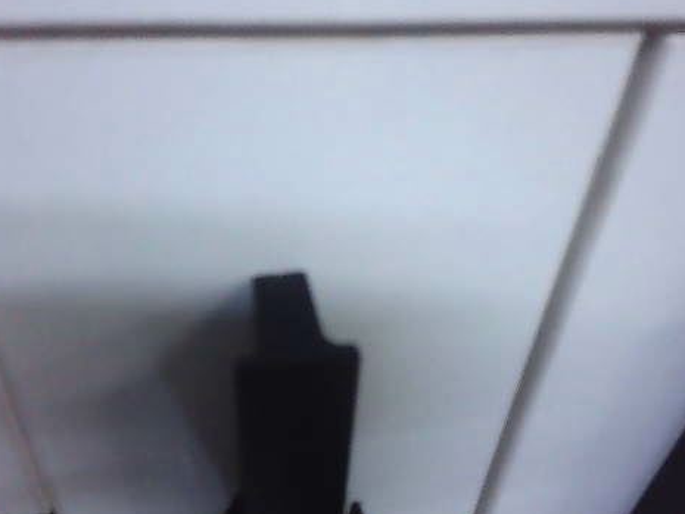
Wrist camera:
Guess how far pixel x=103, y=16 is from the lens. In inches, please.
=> 2.0 inches.
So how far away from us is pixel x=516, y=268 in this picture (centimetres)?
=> 7.6 centimetres.
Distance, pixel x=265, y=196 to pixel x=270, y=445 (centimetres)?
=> 2.5 centimetres.
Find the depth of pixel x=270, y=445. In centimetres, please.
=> 6.7 centimetres.
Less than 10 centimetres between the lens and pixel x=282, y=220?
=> Yes.
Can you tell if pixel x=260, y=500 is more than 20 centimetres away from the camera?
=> No.
